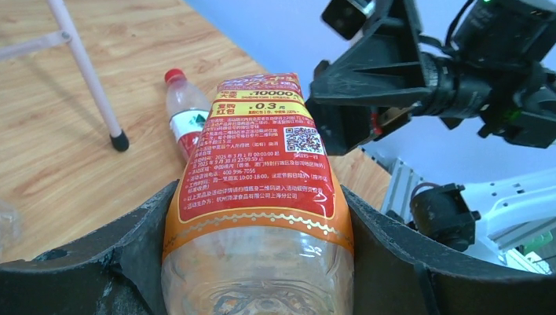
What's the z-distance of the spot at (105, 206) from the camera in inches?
14.3 inches.
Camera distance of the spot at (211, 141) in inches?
4.9 inches.
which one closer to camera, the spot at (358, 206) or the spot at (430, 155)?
The spot at (358, 206).
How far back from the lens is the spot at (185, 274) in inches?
3.7 inches.
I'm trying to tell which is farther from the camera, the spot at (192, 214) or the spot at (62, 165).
The spot at (62, 165).
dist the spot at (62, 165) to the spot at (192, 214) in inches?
13.5 inches.
